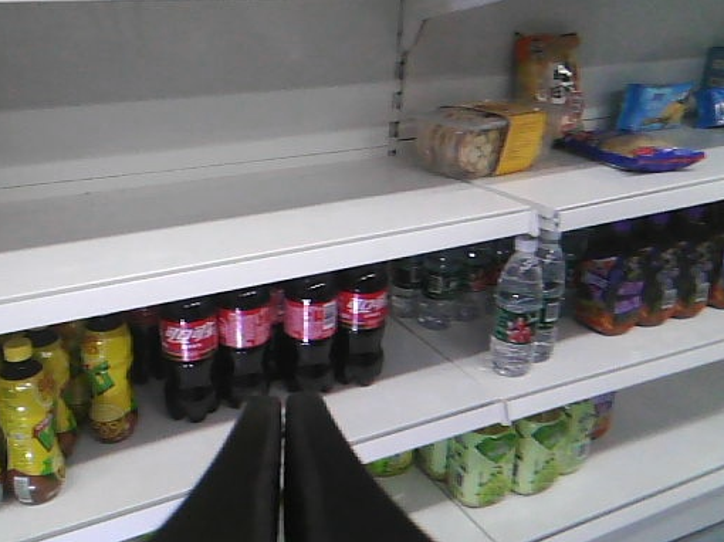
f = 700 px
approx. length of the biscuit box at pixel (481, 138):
0.19 m
